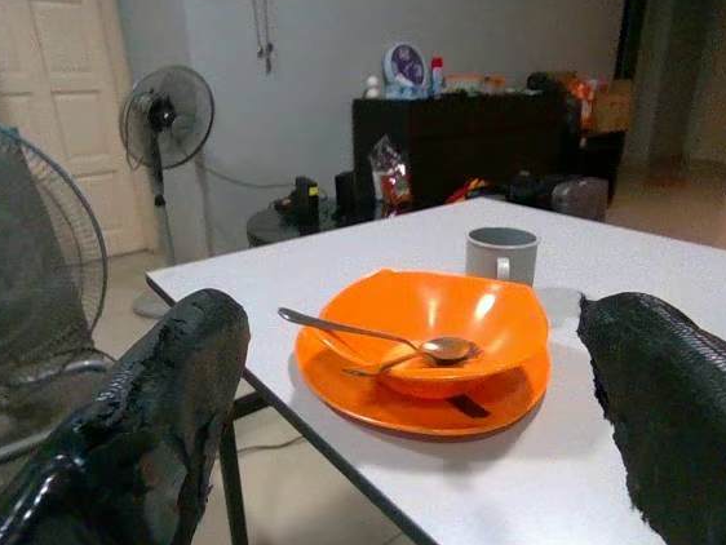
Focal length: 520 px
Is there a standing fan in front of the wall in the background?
Yes, there is.
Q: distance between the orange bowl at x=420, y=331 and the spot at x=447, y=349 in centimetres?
4.7cm
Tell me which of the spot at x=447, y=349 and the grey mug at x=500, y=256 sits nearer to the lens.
the spot at x=447, y=349
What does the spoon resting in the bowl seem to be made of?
The spoon seems to be made of metal.
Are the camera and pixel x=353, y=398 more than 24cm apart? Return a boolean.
true
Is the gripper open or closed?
It is open.
